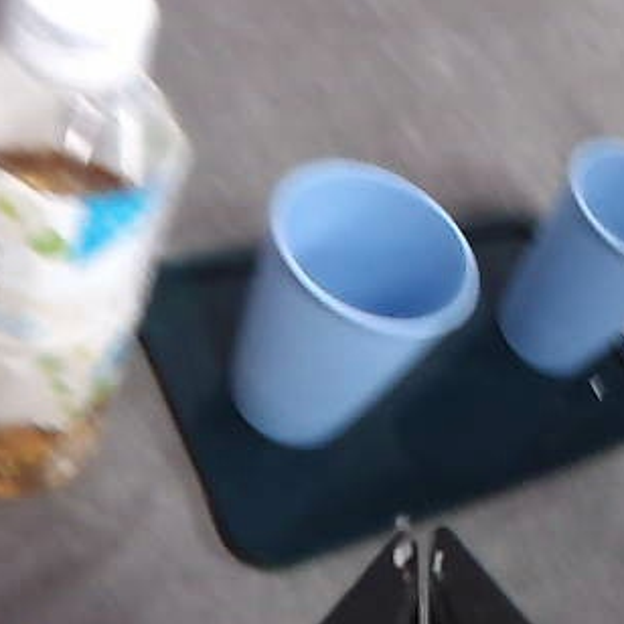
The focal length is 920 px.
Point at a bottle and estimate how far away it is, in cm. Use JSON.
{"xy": [55, 152], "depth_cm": 23.4}
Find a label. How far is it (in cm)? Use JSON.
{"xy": [33, 276], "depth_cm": 25.3}
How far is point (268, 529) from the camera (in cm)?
38.2
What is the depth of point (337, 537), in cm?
39.2
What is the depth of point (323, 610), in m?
0.378
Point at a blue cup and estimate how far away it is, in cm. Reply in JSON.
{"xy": [365, 270], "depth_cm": 40.6}
